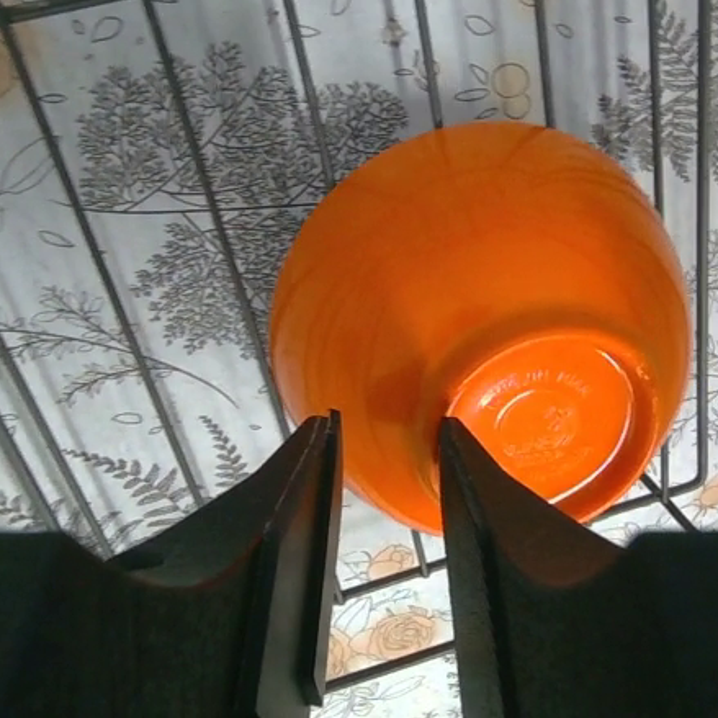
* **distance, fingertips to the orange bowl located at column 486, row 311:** 3.2 centimeters.
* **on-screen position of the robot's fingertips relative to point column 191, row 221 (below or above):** Below.
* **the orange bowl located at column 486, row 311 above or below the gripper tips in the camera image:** Above.
